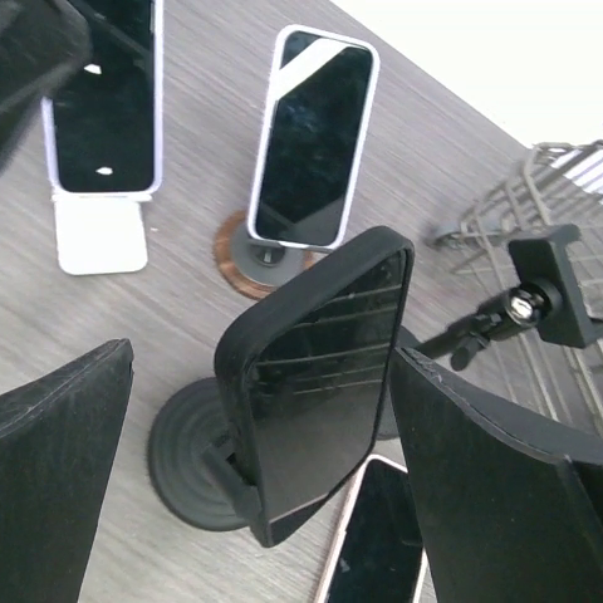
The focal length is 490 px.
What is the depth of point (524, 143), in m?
0.64
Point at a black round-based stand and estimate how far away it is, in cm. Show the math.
Pixel: (184, 471)
Edge pixels: (177, 392), (203, 528)
Size in pixels = √((203 − 177)² + (528 − 392)²) = 138 px
Real size ≈ 9.7 cm
Depth = focal length × real size / size in pixels = 490 × 9.7 / 138 = 34.4 cm
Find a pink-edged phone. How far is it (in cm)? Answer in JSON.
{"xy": [378, 534], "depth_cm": 37.9}
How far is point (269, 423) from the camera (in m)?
0.15
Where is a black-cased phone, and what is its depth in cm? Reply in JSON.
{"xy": [315, 369], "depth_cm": 15.0}
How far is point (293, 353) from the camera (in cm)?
13.5
